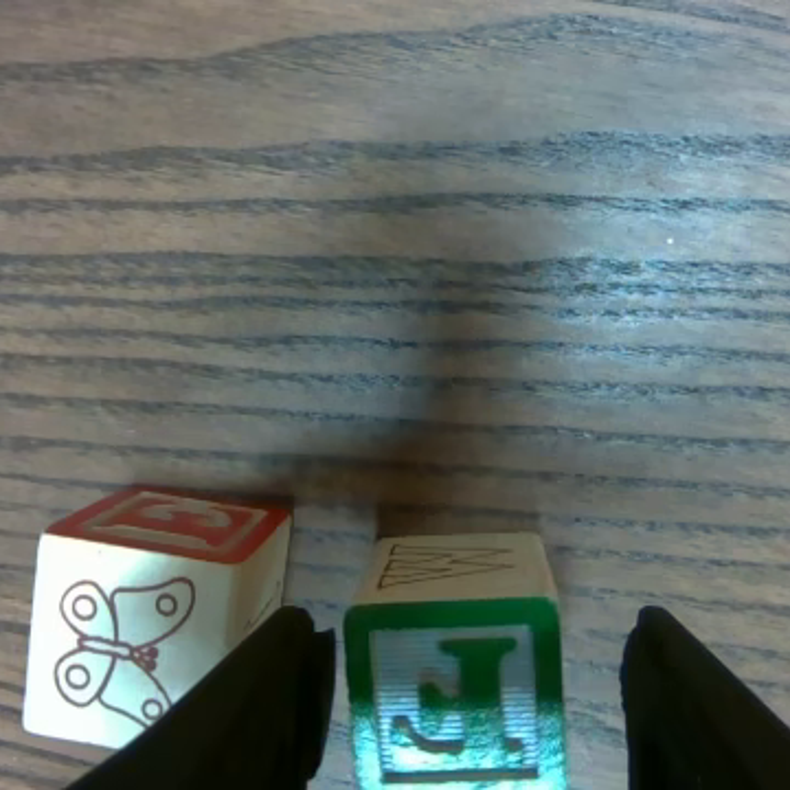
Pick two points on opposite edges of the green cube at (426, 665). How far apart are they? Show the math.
True span: about 2.9 cm
Endpoints: (348, 670), (561, 659)
Apparent span = sqrt((561 - 348)^2 + (670 - 659)^2) = 213 px
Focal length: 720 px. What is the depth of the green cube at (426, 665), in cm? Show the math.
Distance = focal length * true span / apparent span = 720 * 2.9 / 213 = 9.8 cm
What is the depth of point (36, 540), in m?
0.131
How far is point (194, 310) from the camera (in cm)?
12.6
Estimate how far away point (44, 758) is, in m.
0.135
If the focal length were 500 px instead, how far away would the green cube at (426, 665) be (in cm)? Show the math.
Distance = focal length * true span / apparent span = 500 * 2.9 / 213 = 6.8 cm
